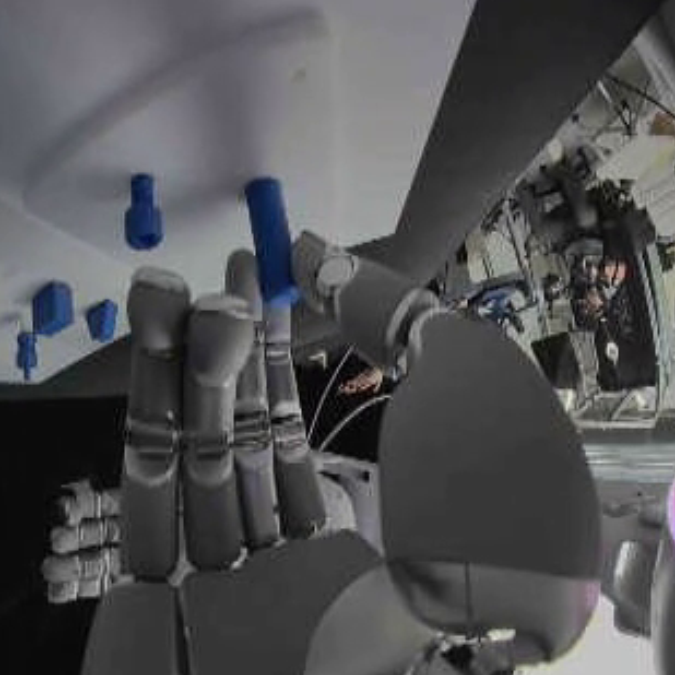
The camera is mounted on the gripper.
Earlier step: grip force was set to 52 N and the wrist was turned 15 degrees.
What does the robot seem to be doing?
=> Picking up or handling small parts
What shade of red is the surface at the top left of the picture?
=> It isn't red; it's pale grey or white.
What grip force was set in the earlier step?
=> 52 N
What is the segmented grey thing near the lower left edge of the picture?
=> It looks like the fingers of another robotic hand.
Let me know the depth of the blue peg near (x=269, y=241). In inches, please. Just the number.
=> 4.2
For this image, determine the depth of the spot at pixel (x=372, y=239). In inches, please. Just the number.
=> 9.0
